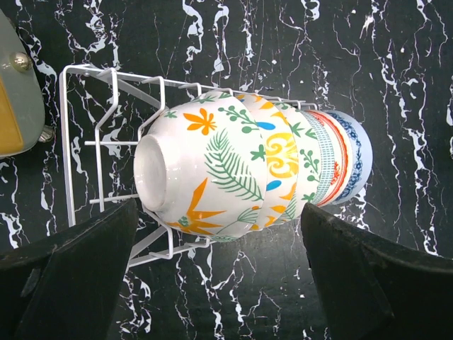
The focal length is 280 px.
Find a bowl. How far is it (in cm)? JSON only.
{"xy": [199, 176], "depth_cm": 17.2}
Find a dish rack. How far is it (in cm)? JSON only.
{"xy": [115, 78], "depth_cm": 18.7}
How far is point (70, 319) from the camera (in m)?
0.084
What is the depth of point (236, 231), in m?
0.200
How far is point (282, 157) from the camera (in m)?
0.203
